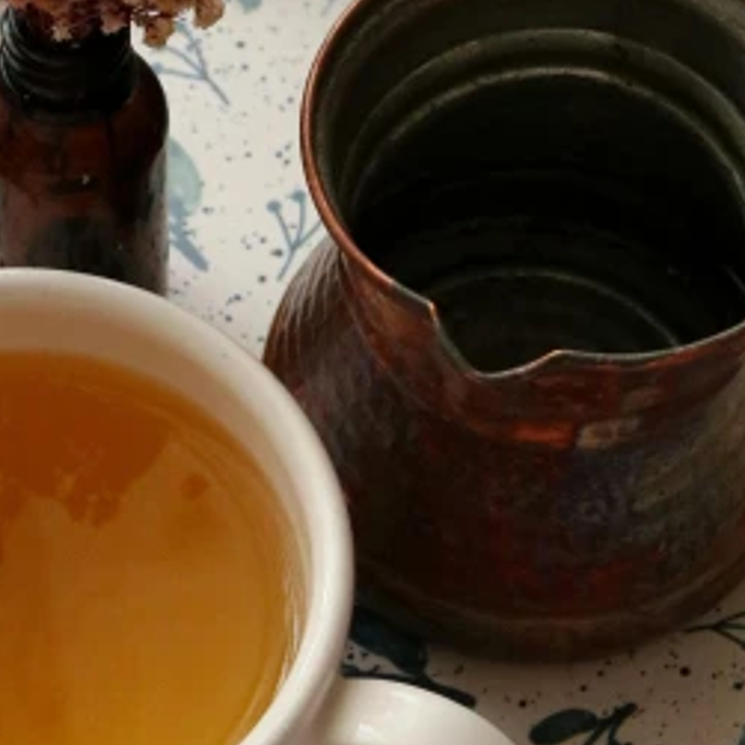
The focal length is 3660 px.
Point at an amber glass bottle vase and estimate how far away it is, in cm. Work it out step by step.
Pixel: (72, 155)
Endpoints: (31, 10), (111, 280)
Span in the image = √((111 − 31)² + (280 − 10)²) = 282 px
Real span ≈ 4.3 cm
Depth = focal length × real span / span in the image = 3660 × 4.3 / 282 = 55.8 cm
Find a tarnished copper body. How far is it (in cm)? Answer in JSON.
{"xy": [571, 419], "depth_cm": 50.7}
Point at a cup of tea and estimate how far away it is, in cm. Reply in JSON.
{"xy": [51, 627], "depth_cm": 53.6}
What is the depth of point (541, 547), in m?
0.54
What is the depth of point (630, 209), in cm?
58.6
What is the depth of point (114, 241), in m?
0.57
